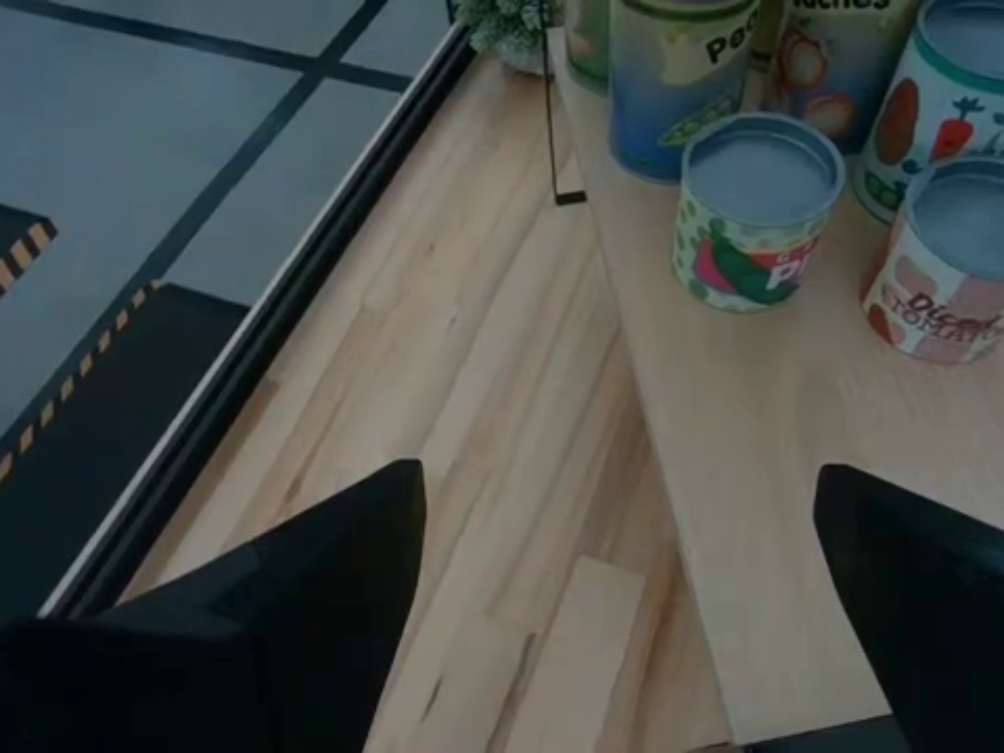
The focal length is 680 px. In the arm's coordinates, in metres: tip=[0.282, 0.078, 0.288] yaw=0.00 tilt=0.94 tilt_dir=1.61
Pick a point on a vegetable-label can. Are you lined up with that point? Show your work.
Vegetable-label can: pixel (994, 53)
Where the gripper would land if lowered vertically: (625, 733)
Offset right in the image ~ 0.155 m
Offset up in the image ~ 0.213 m
Image right, in the arm's axes = (cos(yaw), sin(yaw)) = (cos(0.00), sin(0.00)) = (1.000, 0.000)
Image up, in the arm's axes = (-sin(yaw), cos(yaw)) = (0.000, 1.000)
Move = offset right * image right + offset up * image up = 0.155 * (1.000, 0.000) + 0.213 * (0.000, 1.000) = (0.155, 0.213) m
Goal = tip + move = (0.282, 0.078) + (0.155, 0.213) = (0.437, 0.291) m
Length of the move = sqrt(0.155**2 + 0.213**2) = 0.263 m
Lined up (within 0.02 m)? 0.263 >= 0.02, so no
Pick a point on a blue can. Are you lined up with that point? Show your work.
Blue can: pixel (678, 40)
Where the gripper would land if lowered vertically: (625, 733)
Offset right in the image ~ 0.030 m
Offset up in the image ~ 0.220 m
Image right, in the arm's axes = (cos(yaw), sin(yaw)) = (cos(0.00), sin(0.00)) = (1.000, 0.000)
Image up, in the arm's axes = (-sin(yaw), cos(yaw)) = (0.000, 1.000)
Move = offset right * image right + offset up * image up = 0.030 * (1.000, 0.000) + 0.220 * (0.000, 1.000) = (0.030, 0.220) m
Goal = tip + move = (0.282, 0.078) + (0.030, 0.220) = (0.312, 0.298) m
Length of the move = sqrt(0.030**2 + 0.220**2) = 0.222 m
Lined up (within 0.02 m)? 0.222 >= 0.02, so no
